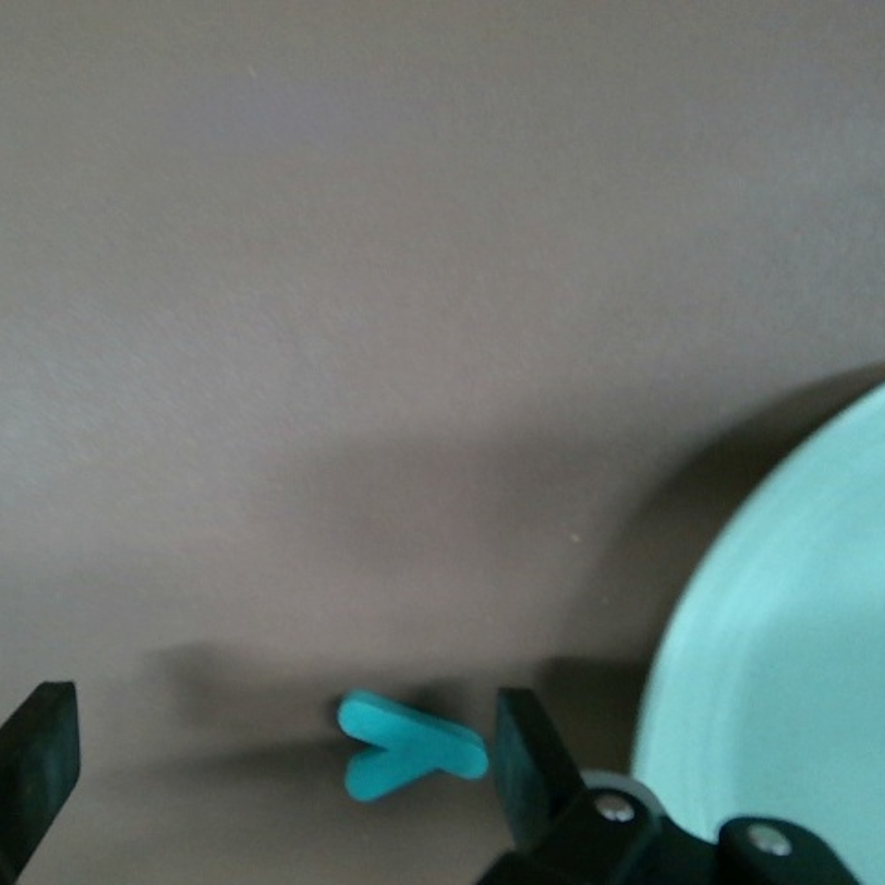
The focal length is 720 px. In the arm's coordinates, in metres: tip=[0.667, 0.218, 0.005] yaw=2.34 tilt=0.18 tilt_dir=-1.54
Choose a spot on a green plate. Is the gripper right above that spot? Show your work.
Green plate: at (815, 664)
Spot straight below the gripper: (299, 692)
Gap right in the picture ≈ 0.113 m
Gap up in the picture ≈ 0.012 m
Picture right, in the arm's axes = (cos(yaw), sin(yaw)) = (cos(2.34), sin(2.34)) = (-0.696, 0.718)
Picture up, in the arm's axes = (-sin(yaw), cos(yaw)) = (-0.718, -0.696)
Move = gap right * picture right + gap up * picture up = 0.113 * (-0.696, 0.718) + 0.012 * (-0.718, -0.696) = (-0.087, 0.073) m
Goal = tip + move = (0.667, 0.218) + (-0.087, 0.073) = (0.580, 0.291) m
Length of the move = sqrt((-0.087)^2 + 0.073^2) = 0.114 m
Lined up (within 0.02 m)? 0.114 >= 0.02, so no
